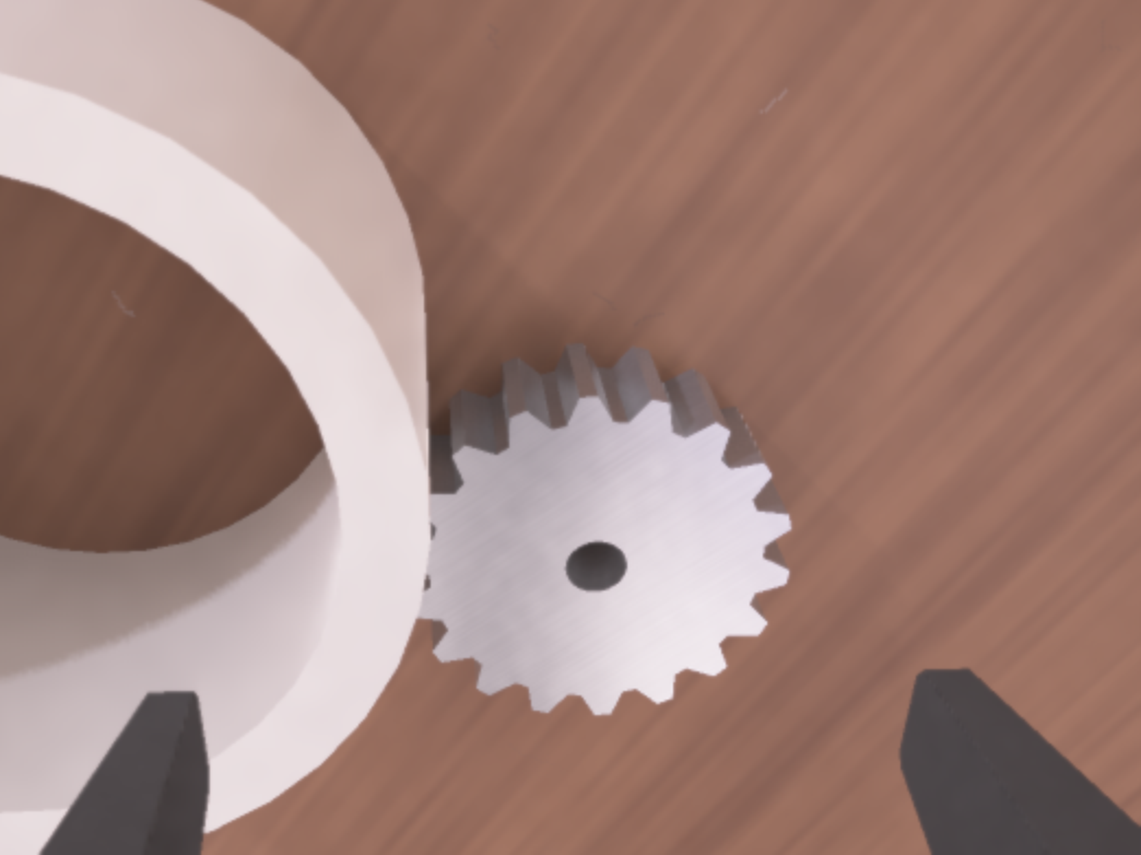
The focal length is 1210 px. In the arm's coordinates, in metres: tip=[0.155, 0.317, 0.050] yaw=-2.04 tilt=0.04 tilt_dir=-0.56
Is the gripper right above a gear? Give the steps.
Gear: at (578, 488)
Spot straight below the gripper: (513, 430)
Gap right in the image ≈ 0.009 m
Gap up in the image ≈ -0.009 m
Image right, in the arm's axes = (cos(yaw), sin(yaw)) = (cos(-2.04), sin(-2.04)) = (-0.452, -0.892)
Image up, in the arm's axes = (-sin(yaw), cos(yaw)) = (0.892, -0.452)
Move = gap right × image right + gap up × image up = 0.009 × (-0.452, -0.892) + (-0.009) × (0.892, -0.452) = (-0.012, -0.004) m
New position = tip + move = (0.155, 0.317) + (-0.012, -0.004) = (0.143, 0.313) m
Distance to move = √((-0.012)² + (-0.004)²) = 0.013 m
Lined up (within 0.02 m)? 0.013 < 0.02, so yes
